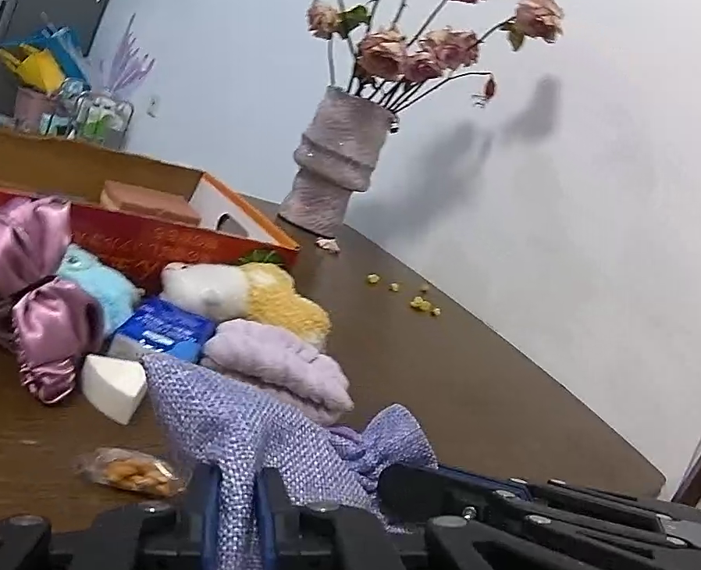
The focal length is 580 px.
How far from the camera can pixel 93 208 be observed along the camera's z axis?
0.39 m

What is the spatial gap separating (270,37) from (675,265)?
1257 mm

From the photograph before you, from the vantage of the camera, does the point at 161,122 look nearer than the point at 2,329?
No

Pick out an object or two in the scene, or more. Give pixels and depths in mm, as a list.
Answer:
- white sponge wedge (118, 385): 298 mm

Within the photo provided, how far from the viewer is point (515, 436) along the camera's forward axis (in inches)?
22.29

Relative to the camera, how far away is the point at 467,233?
101.7 centimetres

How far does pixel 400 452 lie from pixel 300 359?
0.657 feet

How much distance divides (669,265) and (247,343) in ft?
2.14

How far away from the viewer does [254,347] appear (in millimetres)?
380

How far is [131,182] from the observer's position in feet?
2.06

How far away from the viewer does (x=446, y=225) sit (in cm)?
104.9

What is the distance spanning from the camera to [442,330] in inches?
31.19

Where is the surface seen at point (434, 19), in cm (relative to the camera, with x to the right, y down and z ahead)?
(19.0, -54.3, 110.8)

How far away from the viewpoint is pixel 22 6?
2497mm

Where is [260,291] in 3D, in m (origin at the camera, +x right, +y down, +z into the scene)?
(-0.071, 0.005, 0.456)

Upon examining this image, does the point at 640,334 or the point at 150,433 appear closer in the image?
the point at 150,433

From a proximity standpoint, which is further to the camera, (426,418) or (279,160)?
(279,160)

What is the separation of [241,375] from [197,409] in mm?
234
